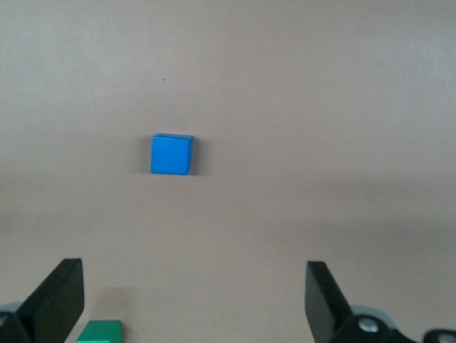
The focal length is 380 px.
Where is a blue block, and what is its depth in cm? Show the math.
Position in the image: (169, 148)
Edges: (170, 174), (173, 134)
Apparent size = sqrt((173 - 170)^2 + (174 - 134)^2) = 40 px
True size ≈ 5.3 cm
Distance = focal length * true size / apparent size = 380 * 5.3 / 40 = 50.4 cm
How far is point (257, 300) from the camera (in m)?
0.568
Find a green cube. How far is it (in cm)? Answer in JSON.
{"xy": [100, 342], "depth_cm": 52.5}
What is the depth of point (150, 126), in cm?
54.8
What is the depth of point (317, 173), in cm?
55.1
